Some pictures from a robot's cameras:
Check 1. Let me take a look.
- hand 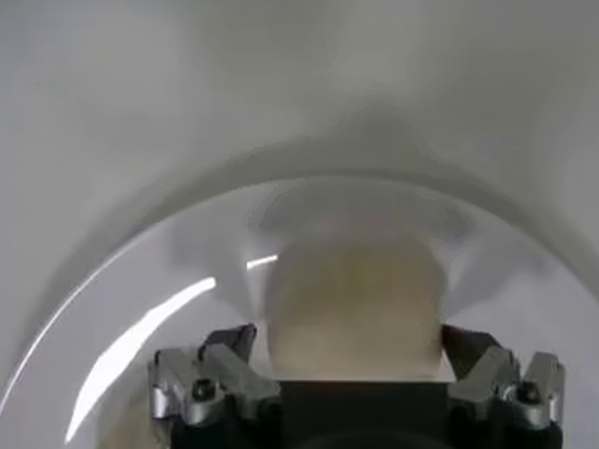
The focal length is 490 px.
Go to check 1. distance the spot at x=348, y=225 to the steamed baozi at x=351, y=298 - 3.5 cm
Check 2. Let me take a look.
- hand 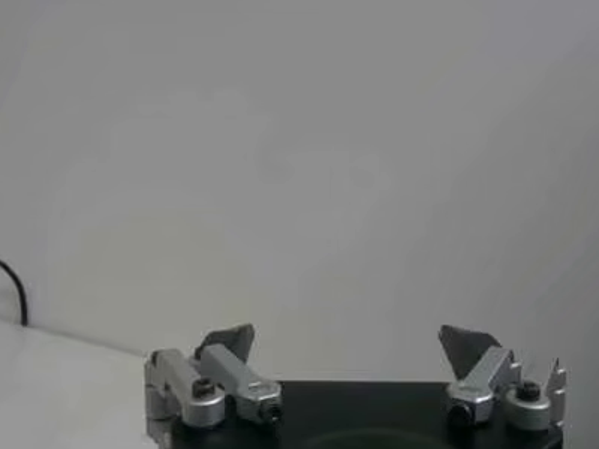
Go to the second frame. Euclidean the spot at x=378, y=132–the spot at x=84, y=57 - 36.5 cm
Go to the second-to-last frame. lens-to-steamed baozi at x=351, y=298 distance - 23.4 cm
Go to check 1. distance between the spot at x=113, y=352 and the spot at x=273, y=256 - 8.7 cm
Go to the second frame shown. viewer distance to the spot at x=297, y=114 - 54.8 cm
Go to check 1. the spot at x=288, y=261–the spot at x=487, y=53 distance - 14.4 cm
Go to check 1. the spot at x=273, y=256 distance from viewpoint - 23.3 cm
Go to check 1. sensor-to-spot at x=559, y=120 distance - 23.9 cm
